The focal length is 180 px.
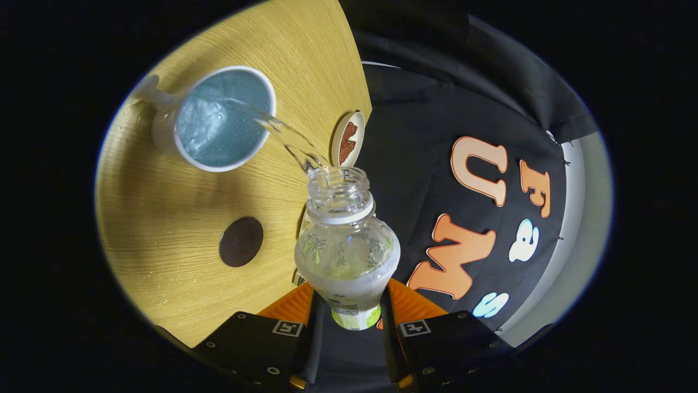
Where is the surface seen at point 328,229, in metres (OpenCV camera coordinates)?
(-0.013, 0.014, 0.086)

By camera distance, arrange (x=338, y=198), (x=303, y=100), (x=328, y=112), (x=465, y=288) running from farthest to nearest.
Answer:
(x=465, y=288) > (x=328, y=112) > (x=303, y=100) > (x=338, y=198)

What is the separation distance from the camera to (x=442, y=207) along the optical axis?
630 millimetres

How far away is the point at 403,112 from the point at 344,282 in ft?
2.804

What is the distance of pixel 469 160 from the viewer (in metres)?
0.634

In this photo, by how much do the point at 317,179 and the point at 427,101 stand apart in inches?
36.24

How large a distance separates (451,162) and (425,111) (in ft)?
1.052

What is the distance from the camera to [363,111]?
0.607 m

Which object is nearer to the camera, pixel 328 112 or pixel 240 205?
pixel 240 205

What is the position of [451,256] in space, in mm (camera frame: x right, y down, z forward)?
(385, 236, 600)

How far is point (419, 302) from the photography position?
93 mm

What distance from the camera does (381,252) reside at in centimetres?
8.7

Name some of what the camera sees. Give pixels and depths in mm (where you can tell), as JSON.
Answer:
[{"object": "wooden table", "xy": [163, 218]}, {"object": "white cup", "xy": [218, 117], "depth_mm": 112}, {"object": "dark round coaster", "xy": [241, 240], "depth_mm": 244}, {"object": "small round white dish", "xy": [347, 139], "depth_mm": 483}, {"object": "clear plastic bottle", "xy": [346, 245]}]

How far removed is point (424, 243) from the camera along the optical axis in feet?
2.058

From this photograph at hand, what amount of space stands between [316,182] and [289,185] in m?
0.294

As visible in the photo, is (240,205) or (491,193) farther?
(491,193)

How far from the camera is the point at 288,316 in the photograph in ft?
0.260

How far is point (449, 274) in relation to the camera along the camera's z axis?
596 millimetres
